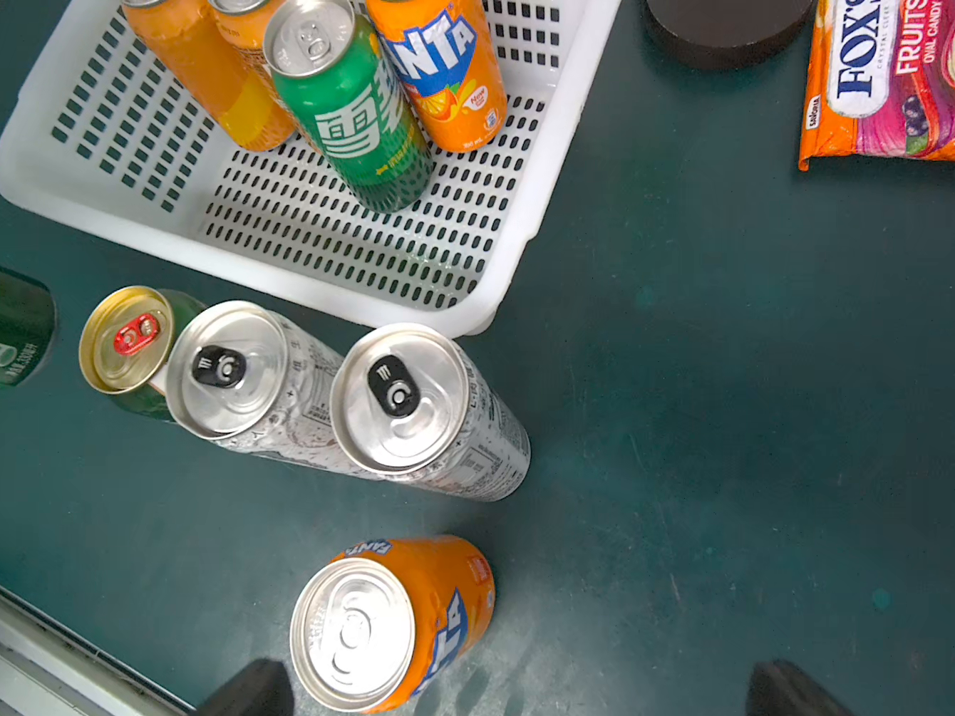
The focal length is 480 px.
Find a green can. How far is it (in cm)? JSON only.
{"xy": [336, 81], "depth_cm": 26.1}
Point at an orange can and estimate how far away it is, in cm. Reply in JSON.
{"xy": [393, 613], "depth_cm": 19.2}
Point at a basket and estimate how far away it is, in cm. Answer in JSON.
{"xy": [112, 155], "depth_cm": 34.1}
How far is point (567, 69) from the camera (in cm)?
24.4
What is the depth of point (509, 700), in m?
0.286
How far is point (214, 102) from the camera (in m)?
0.345
